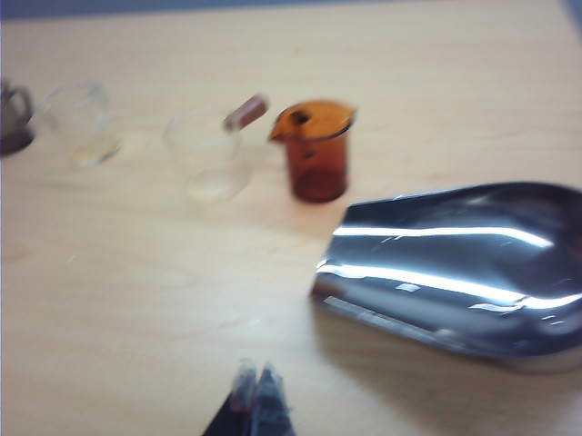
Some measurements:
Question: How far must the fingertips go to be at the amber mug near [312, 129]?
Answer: 254 mm

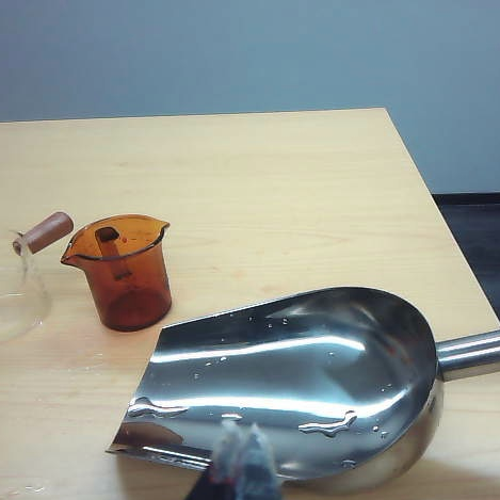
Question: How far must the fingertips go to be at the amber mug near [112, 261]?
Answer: 224 mm

